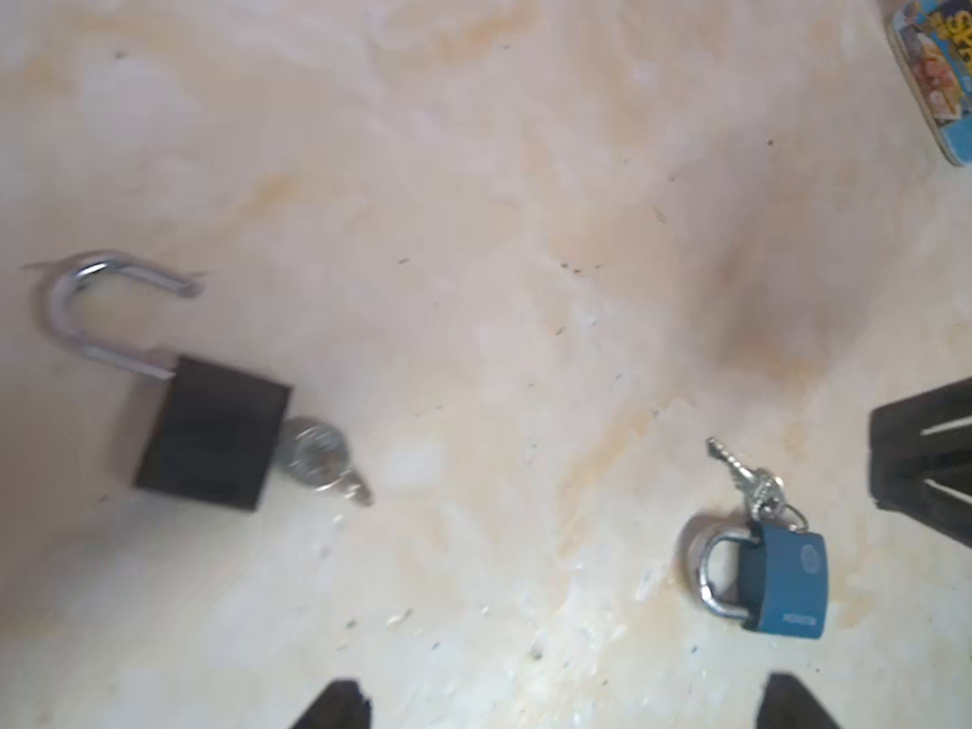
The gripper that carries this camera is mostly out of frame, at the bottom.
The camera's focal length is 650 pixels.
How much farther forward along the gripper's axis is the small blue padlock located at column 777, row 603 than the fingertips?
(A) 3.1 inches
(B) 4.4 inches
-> B
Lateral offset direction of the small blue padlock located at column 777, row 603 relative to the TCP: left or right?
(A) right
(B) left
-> A
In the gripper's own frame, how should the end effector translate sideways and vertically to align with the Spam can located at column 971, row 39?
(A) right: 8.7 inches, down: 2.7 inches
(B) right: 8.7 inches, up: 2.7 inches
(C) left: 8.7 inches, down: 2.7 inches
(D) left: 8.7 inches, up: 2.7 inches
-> B
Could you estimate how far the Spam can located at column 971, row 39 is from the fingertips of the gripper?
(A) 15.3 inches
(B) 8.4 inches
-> A
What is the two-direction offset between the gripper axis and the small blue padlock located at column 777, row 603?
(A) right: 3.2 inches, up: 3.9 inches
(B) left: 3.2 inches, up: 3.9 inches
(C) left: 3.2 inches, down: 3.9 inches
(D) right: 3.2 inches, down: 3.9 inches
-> D
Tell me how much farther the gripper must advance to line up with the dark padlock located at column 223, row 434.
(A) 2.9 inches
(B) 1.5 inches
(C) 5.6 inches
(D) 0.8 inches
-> A
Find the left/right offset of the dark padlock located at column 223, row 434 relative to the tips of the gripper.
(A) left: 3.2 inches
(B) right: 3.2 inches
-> A
